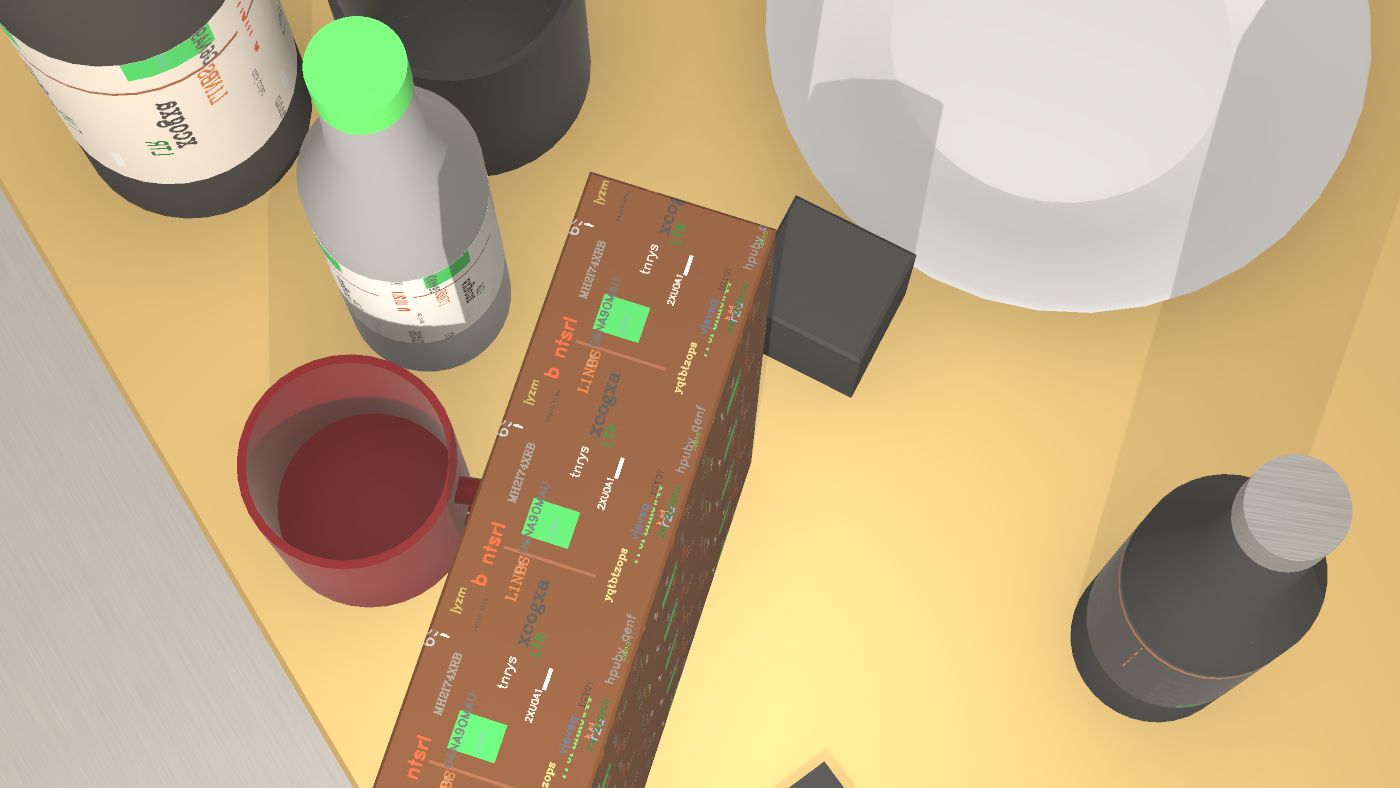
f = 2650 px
Prompt: How far from the block seen at (831, 295) is the mug seen at (356, 479)?
(A) 9.2 centimetres (B) 2.3 centimetres (C) 18.5 centimetres (D) 4.6 centimetres
Response: C

Prompt: Guess how far the block seen at (831, 295) is from the lens.
(A) 92.8 centimetres (B) 188.4 centimetres (C) 45.7 centimetres
Response: A

Prompt: How far back from the lens is the mug seen at (356, 479)?
(A) 96.0 centimetres (B) 211.0 centimetres (C) 43.7 centimetres
Response: A

Prompt: Does the bottle seen at (400, 202) sit beyond the 200 centimetres mark from the camera?
(A) No (B) Yes
Response: A

Prompt: What's the depth to the spot at pixel (205, 158)?
(A) 93.2 centimetres (B) 42.8 centimetres
Response: A

Prompt: Is the spot at pixel (1318, 607) nearer the camera than the spot at pixel (1097, 12), or is it the reverse?
(A) the spot at pixel (1318, 607) (B) the spot at pixel (1097, 12)
Response: A

